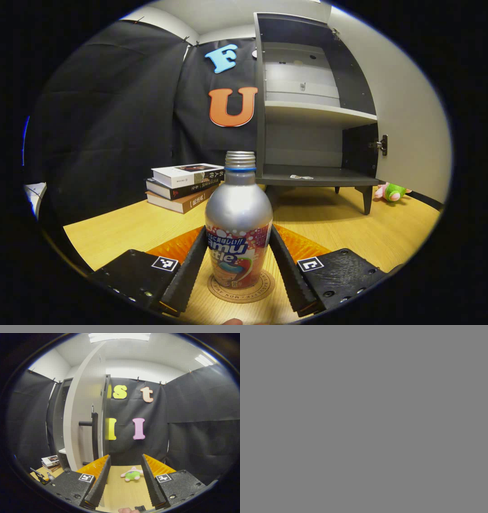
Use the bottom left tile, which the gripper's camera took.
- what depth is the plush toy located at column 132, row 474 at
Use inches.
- That's 22.8 in.
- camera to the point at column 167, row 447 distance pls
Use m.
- Roughly 0.987 m from the viewpoint.
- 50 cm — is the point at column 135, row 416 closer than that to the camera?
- No.
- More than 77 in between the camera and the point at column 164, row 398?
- No.
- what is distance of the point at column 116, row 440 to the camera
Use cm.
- The camera is 100.9 cm from the point at column 116, row 440.
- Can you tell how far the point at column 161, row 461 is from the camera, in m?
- Its depth is about 0.988 m.
